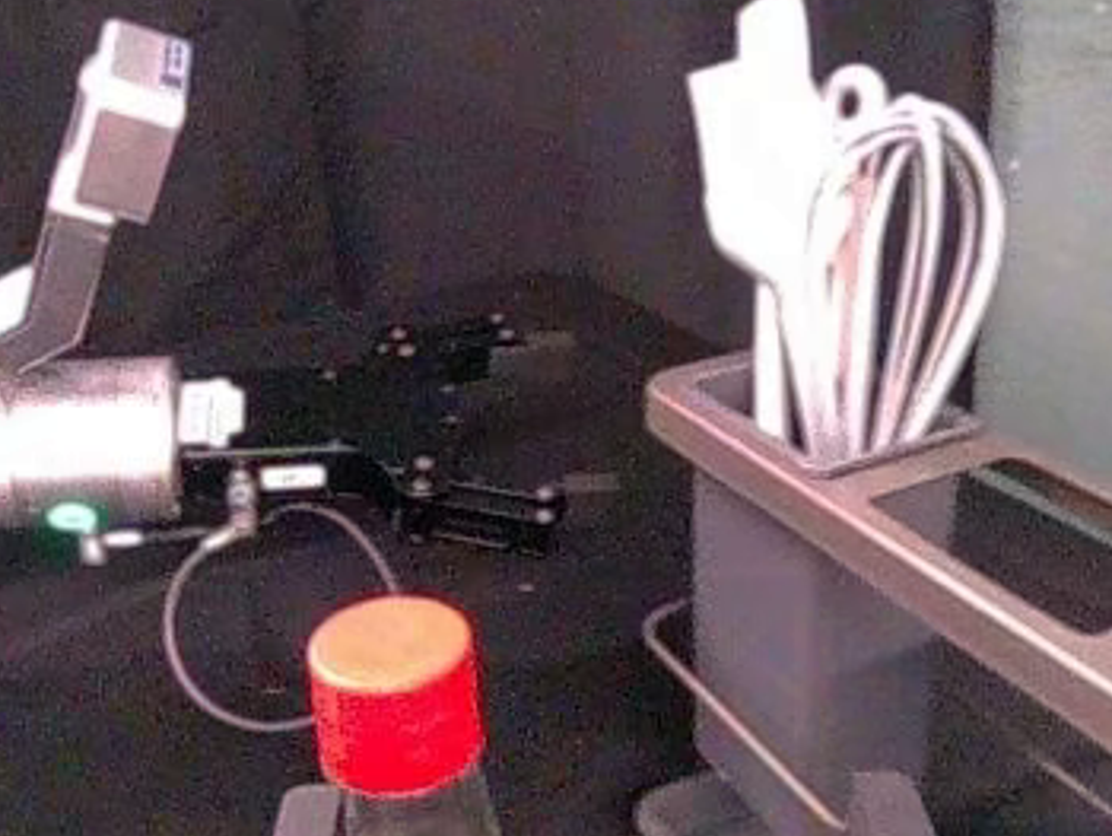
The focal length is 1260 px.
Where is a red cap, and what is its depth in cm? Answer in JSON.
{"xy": [392, 659], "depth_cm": 21.3}
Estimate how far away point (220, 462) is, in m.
0.425
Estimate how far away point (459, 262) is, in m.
0.927
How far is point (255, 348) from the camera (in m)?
0.843
